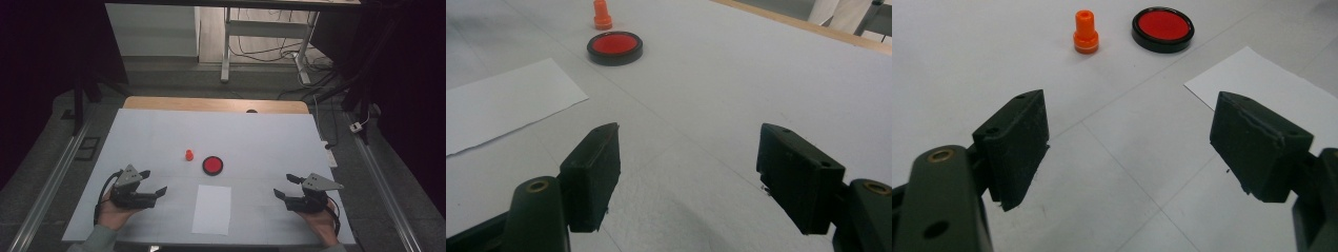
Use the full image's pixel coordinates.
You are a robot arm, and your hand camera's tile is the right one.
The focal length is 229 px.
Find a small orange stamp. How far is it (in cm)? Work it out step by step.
Position in the image: (1086, 33)
Endpoints: (1075, 31), (1096, 31)
Span in the image = 1096 - 1075 = 21 px
Real span ≈ 2.1 cm
Distance = focal length × real span / span in the image = 229 × 2.1 / 21 = 22.9 cm
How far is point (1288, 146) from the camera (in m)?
0.069
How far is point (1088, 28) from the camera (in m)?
0.218
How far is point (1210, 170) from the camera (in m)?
0.170
